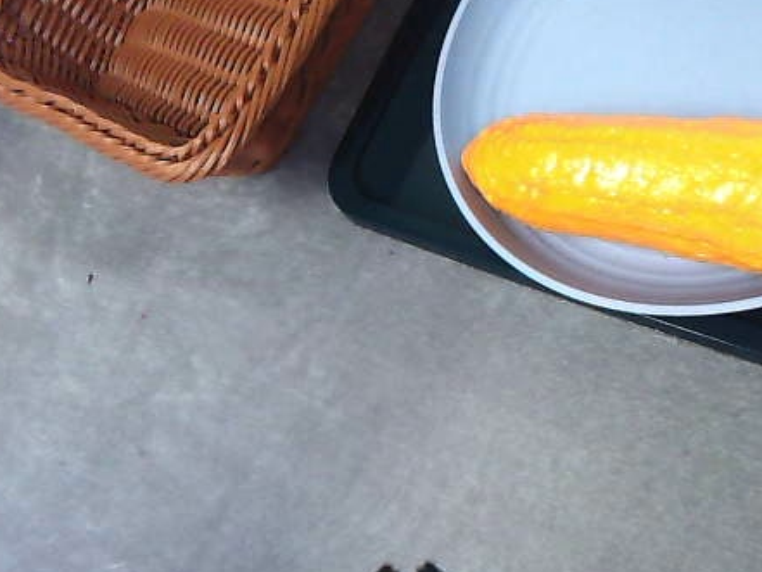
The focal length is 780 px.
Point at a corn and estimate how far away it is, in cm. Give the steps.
Position in the image: (726, 190)
Edges: (656, 247), (671, 118)
Size in pixels = √((671 − 656)² + (247 − 118)²) = 130 px
Physical size ≈ 4.1 cm
Depth = focal length × physical size ÷ size in pixels = 780 × 4.1 ÷ 130 = 24.6 cm
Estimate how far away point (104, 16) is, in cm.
42.3
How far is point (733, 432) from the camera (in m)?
0.27
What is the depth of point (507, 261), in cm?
31.2
